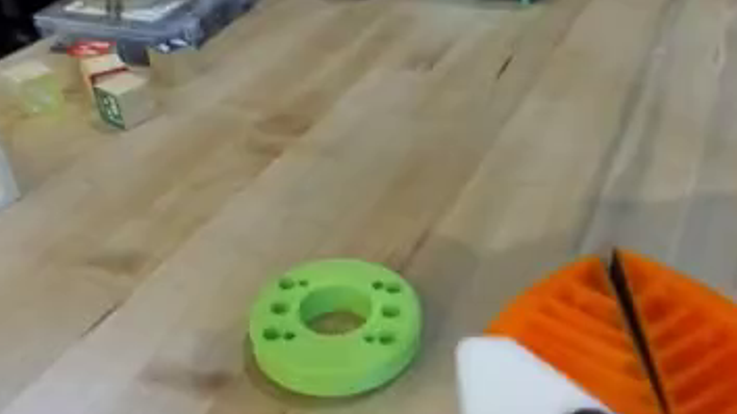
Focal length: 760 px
The camera depth at pixel column 23, row 140 is 587 mm.
The camera depth at the round green disc at column 334, row 321 is 406 mm.
The camera depth at pixel column 540, row 209 is 490 mm.
The camera depth at pixel column 130, row 15 is 692 mm.
The camera depth at pixel column 342, row 55 is 698 mm.
The camera depth at pixel column 494, row 215 is 487 mm.
The real-world distance between pixel column 494, row 215 and the round green disc at column 334, row 321 is approximately 140 mm.
